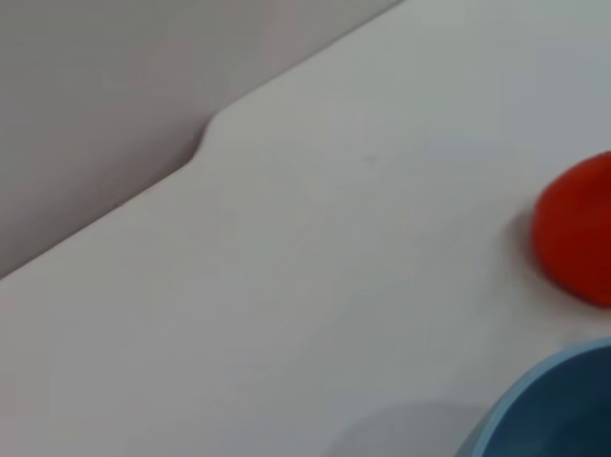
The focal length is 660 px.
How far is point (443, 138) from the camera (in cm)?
43.5
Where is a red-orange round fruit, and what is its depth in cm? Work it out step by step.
Position in the image: (571, 227)
Edges: (571, 168), (571, 292)
Span in pixels = 292 - 168 = 124 px
True span: about 6.6 cm
Depth = focal length * true span / span in pixels = 660 * 6.6 / 124 = 35.1 cm
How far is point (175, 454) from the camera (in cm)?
28.0
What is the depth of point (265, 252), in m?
0.359
